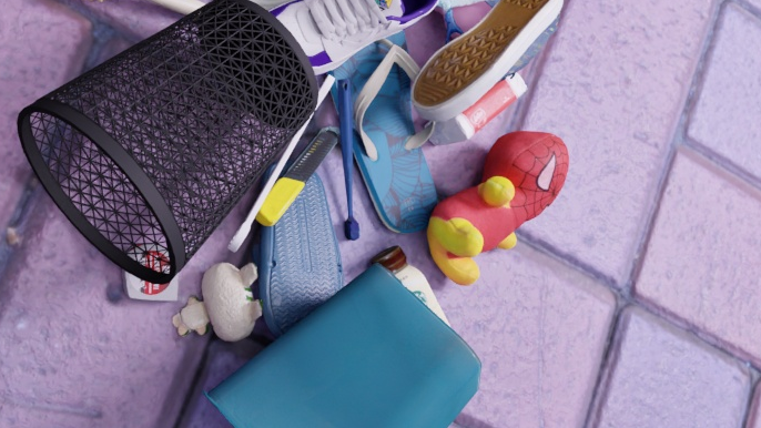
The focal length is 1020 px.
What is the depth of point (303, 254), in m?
1.11
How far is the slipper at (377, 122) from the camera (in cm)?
121.0
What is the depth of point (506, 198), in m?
1.17
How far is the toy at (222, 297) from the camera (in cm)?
110.1
